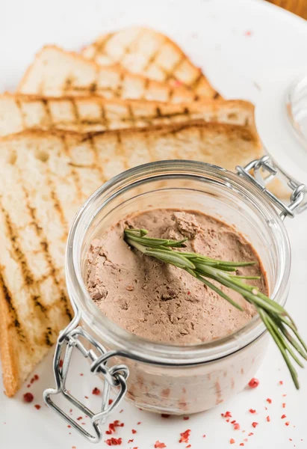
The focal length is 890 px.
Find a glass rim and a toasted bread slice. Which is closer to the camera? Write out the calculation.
Glass rim: at (132, 339), depth ≈ 31.6 cm
Toasted bread slice: at (92, 80), depth ≈ 44.9 cm
Depths: 31.6 < 44.9
Answer: glass rim
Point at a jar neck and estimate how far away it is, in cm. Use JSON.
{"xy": [175, 194], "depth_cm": 37.7}
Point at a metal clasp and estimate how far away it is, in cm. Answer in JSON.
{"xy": [95, 369], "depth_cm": 31.7}
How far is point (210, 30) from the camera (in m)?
0.479
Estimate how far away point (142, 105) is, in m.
0.436
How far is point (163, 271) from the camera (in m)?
0.342
